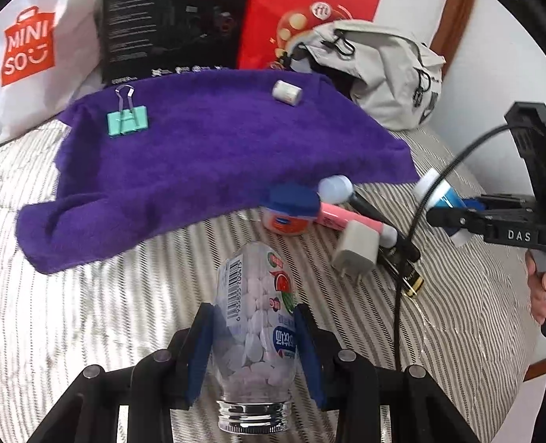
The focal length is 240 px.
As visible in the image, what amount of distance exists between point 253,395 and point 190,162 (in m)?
0.18

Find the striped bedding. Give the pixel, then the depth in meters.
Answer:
(80, 310), 0.107 meters

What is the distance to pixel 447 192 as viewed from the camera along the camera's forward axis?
18.5 centimetres

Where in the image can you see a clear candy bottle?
[258, 329]

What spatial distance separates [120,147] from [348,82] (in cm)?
35.5

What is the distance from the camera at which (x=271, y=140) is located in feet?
0.78

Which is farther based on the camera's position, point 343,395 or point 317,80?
point 317,80

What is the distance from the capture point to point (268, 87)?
1.009ft

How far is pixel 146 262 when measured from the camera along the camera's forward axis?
0.14 m

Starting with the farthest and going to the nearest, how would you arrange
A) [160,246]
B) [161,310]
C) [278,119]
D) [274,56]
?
[274,56] → [278,119] → [160,246] → [161,310]

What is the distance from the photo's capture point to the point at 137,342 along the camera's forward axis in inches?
4.23

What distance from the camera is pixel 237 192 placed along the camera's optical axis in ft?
0.53

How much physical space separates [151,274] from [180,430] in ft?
0.31

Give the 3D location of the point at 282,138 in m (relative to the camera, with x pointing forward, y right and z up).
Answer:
(0.245, 0.011, 0.087)

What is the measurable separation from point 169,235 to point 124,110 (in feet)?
0.52

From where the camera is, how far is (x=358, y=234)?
0.527 ft

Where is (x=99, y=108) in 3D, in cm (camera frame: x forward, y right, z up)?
(20.1, -19.2, 13.6)

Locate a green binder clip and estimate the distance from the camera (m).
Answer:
[127,121], 0.201 m

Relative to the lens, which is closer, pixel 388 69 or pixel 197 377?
pixel 197 377

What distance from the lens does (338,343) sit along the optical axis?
7.7 cm
